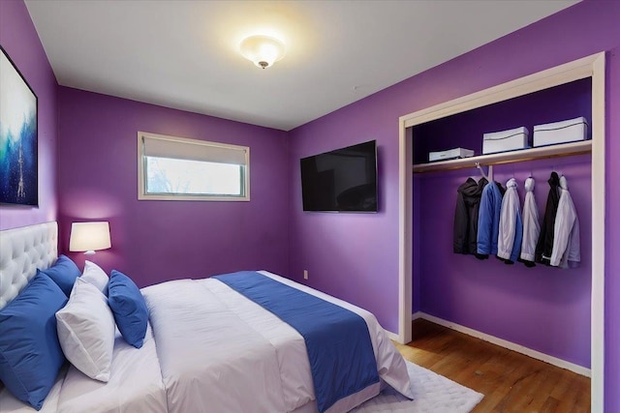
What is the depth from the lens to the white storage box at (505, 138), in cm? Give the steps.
Edges: (482, 144), (528, 137)
Actual span across the view ≈ 37.2 cm
Span in the image = √((528 - 482)² + (144 - 137)²) = 47 px
Focal length ≈ 290 px
Distance = focal length · actual span / span in the image = 290 · 37.2 / 47 = 229.5 cm
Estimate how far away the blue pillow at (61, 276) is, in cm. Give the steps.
Edges: (43, 270), (69, 297)
Actual span across the view ≈ 22.7 cm
Span in the image = √((69 - 43)² + (297 - 270)²) = 37 px
Distance = focal length · actual span / span in the image = 290 · 22.7 / 37 = 177.9 cm
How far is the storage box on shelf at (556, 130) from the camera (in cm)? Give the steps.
Edges: (532, 136), (587, 127)
Actual span across the view ≈ 38.9 cm
Span in the image = √((587 - 532)² + (136 - 127)²) = 56 px
Distance = focal length · actual span / span in the image = 290 · 38.9 / 56 = 201.4 cm
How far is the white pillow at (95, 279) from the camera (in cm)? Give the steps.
Edges: (85, 260), (105, 295)
Actual span across the view ≈ 26.3 cm
Span in the image = √((105 - 85)² + (295 - 260)²) = 40 px
Distance = focal length · actual span / span in the image = 290 · 26.3 / 40 = 190.7 cm
